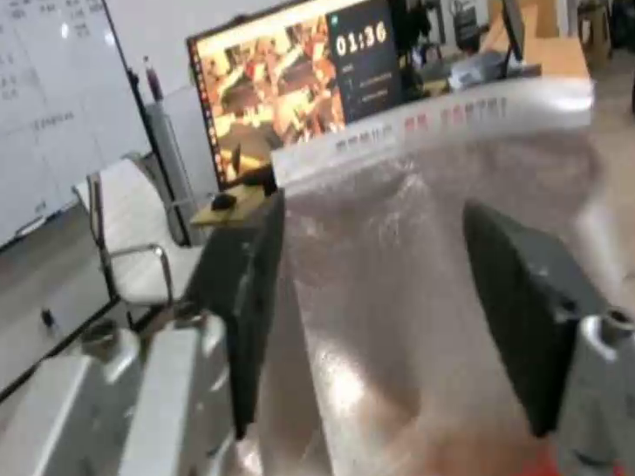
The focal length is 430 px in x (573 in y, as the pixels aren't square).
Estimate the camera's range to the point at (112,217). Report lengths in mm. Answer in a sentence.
Measured from the camera, the point at (112,217) is 2282 mm away.

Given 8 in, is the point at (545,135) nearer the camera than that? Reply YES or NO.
NO

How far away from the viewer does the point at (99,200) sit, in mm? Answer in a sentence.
From where the picture was taken, the point at (99,200) is about 2202 mm away.

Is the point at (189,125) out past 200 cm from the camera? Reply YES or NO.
YES

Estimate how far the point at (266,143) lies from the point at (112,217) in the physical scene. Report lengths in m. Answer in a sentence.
The vector from the point at (112,217) to the point at (266,143) has a length of 1.318 m.

